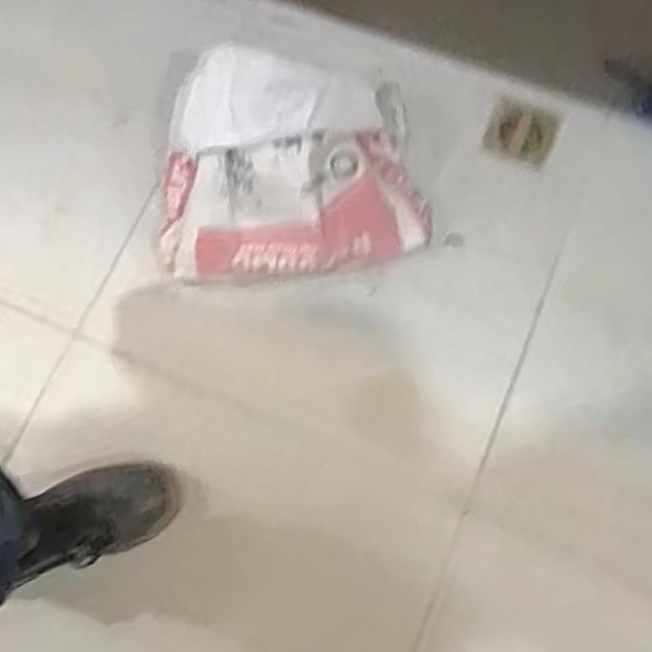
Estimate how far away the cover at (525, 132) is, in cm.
126.7
